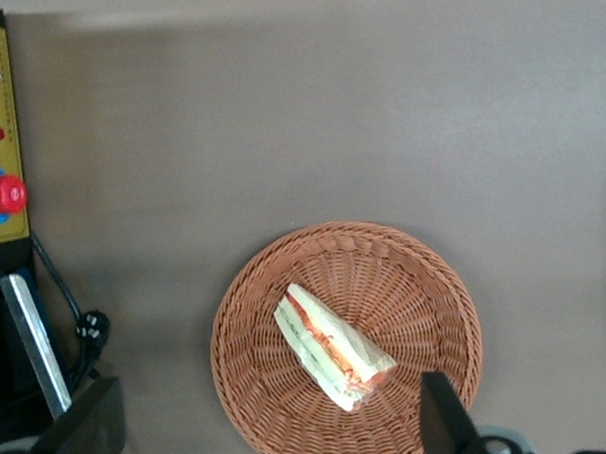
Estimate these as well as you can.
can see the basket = True.
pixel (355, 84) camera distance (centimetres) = 57.4
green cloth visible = False.
